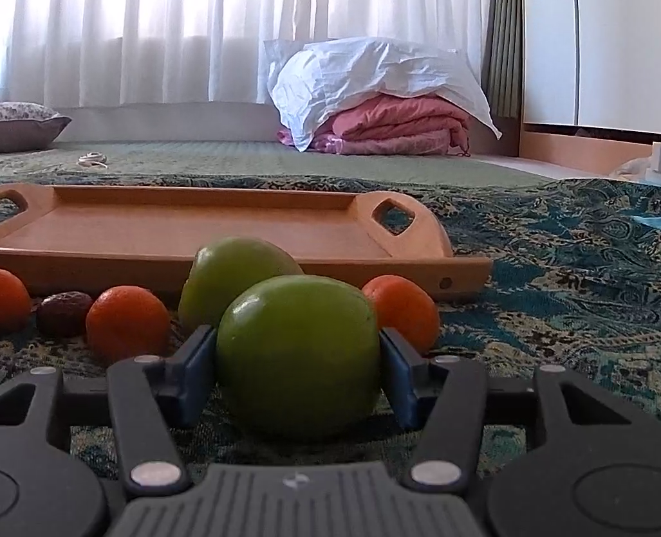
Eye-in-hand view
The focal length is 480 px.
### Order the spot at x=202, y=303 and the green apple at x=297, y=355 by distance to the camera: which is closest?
green apple at x=297, y=355

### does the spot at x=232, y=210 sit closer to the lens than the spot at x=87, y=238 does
no

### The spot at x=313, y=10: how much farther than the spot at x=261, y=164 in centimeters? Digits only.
61.1

